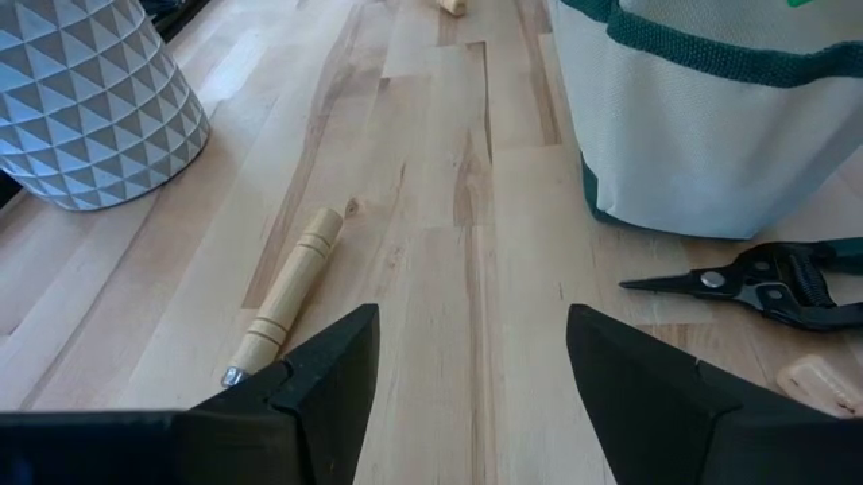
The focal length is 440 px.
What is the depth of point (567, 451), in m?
0.157
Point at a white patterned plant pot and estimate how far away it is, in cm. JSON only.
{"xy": [105, 128], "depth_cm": 26.7}
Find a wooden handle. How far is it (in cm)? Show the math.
Position in the image: (267, 330)
Endpoints: (268, 292), (299, 309)
Span in pixels = sqrt((299 - 268)^2 + (309 - 292)^2) = 35 px
True span: about 1.6 cm
Distance from the camera = focal length * true span / span in pixels = 440 * 1.6 / 35 = 20.1 cm
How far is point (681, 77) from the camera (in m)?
0.136
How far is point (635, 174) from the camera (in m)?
0.170
